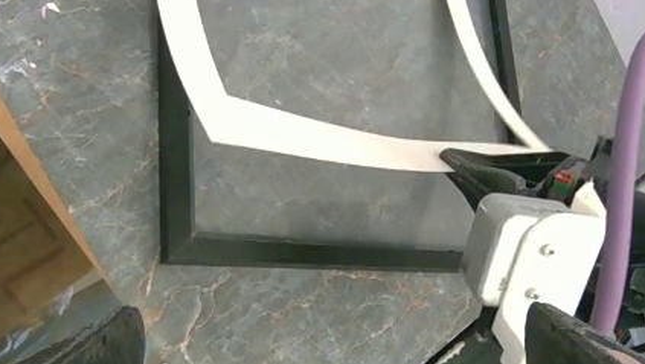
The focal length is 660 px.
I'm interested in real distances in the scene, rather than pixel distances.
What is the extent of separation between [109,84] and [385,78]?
0.226m

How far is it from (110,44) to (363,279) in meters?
0.235

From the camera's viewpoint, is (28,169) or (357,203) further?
(357,203)

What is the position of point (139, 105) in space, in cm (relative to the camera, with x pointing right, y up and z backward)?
(-11.6, 4.8, -42.7)

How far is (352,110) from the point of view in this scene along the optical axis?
1.713ft

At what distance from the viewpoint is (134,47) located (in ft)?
1.434

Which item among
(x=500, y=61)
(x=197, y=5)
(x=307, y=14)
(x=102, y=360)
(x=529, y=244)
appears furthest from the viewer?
(x=500, y=61)

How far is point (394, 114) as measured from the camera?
544mm

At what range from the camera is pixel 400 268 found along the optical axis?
1.636 feet

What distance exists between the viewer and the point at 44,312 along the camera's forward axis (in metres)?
0.361

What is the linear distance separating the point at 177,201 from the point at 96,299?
7.5cm

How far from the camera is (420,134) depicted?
1.814 ft

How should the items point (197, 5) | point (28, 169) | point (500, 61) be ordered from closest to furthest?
point (28, 169)
point (197, 5)
point (500, 61)

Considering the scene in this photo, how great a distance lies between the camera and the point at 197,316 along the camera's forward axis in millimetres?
408

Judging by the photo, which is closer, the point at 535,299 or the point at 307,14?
the point at 535,299

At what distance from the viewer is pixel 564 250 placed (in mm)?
253

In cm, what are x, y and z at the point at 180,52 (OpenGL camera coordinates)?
(-9.2, 8.4, -43.9)

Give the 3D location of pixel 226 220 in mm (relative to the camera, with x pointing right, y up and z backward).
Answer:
(-63, -26, -436)

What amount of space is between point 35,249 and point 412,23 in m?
0.367

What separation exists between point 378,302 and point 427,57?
22.8 cm

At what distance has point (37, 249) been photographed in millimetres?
369

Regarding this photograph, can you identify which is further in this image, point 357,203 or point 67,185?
point 357,203

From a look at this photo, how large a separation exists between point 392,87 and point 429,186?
8.7 centimetres
